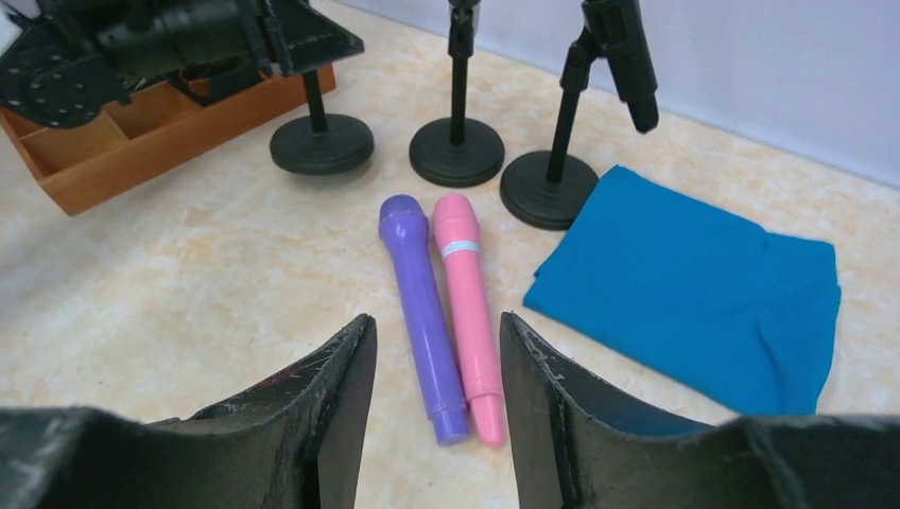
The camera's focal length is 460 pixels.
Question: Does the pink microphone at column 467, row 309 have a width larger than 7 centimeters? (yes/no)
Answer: no

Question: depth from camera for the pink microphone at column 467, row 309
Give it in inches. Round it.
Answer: 15 inches

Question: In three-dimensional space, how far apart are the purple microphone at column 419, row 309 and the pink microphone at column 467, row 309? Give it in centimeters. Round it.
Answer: 4 centimeters

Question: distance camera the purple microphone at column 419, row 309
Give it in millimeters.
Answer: 386 millimeters

